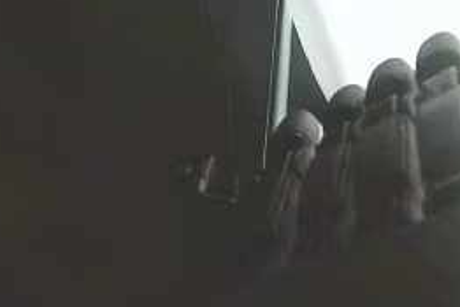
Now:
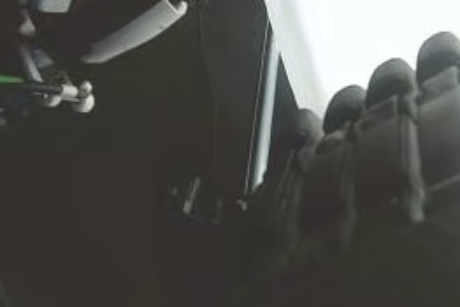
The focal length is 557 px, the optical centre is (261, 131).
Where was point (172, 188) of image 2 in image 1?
[186, 167]
